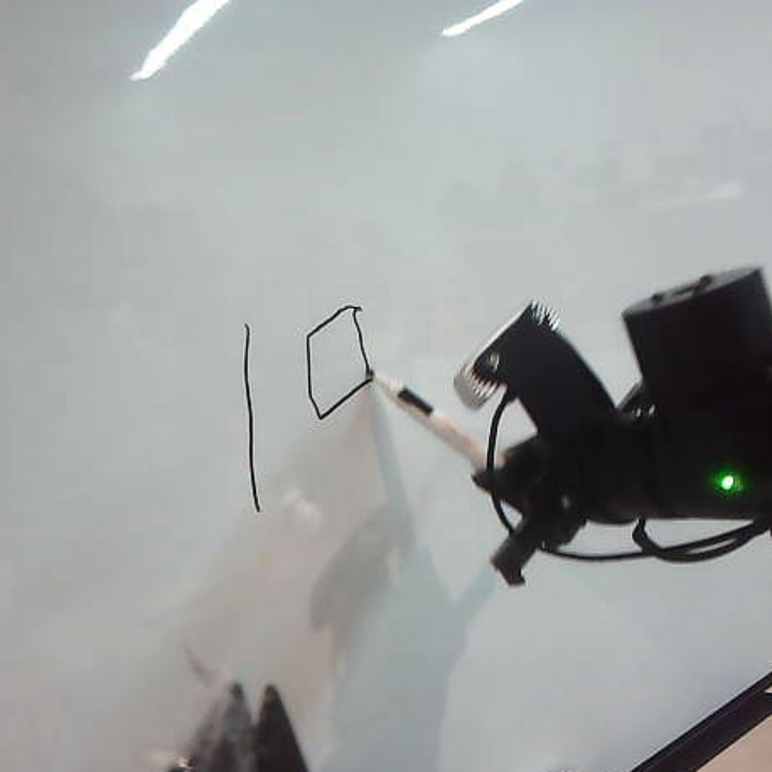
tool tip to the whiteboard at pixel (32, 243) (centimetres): 40
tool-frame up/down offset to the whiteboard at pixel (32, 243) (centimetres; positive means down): 5
